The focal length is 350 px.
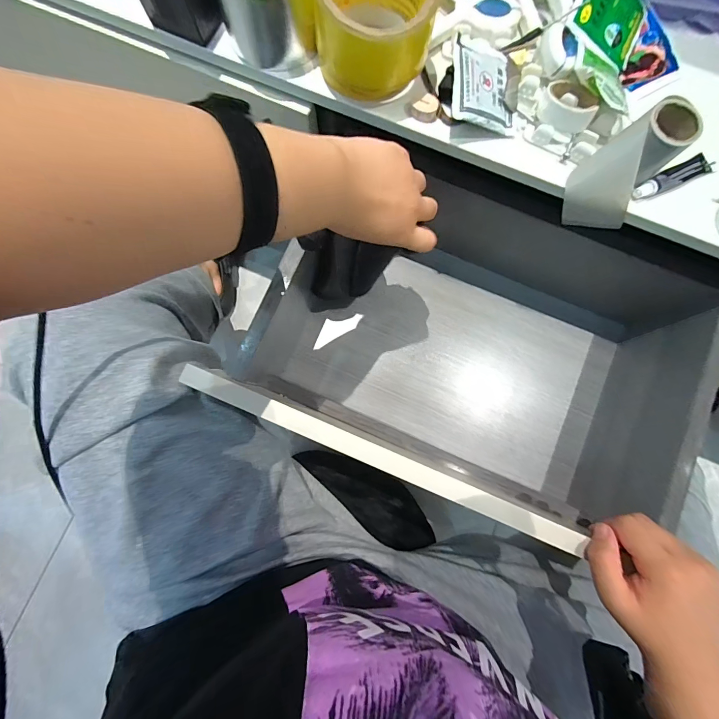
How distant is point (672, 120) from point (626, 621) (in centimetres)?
38.1

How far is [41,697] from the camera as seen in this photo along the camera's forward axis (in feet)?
1.997

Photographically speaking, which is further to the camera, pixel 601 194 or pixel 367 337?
pixel 367 337

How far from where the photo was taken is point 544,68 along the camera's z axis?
307 millimetres

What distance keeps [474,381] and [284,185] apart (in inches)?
15.19

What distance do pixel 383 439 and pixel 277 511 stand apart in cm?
14.1

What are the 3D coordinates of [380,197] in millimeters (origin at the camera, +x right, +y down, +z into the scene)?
(15, -118, 253)

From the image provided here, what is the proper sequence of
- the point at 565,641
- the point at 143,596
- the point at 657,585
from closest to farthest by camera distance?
the point at 657,585, the point at 143,596, the point at 565,641

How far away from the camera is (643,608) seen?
0.833 ft

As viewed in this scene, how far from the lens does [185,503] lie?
0.315 metres

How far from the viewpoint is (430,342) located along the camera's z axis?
0.498 meters

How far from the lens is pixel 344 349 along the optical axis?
19.60 inches

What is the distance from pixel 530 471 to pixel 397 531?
0.647 ft

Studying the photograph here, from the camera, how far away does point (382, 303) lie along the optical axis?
50.5 centimetres

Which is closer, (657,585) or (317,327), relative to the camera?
(657,585)

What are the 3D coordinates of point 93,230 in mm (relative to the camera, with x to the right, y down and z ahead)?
(-102, -50, 134)

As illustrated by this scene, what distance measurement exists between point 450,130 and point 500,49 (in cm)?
8.3

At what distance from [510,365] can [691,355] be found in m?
0.186

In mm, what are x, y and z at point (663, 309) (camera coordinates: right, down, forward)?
(371, -60, 424)

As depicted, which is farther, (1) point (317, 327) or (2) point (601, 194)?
(1) point (317, 327)

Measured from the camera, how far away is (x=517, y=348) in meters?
0.495

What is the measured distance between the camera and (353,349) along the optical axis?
0.498 metres

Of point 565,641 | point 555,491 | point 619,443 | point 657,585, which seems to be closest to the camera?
point 657,585
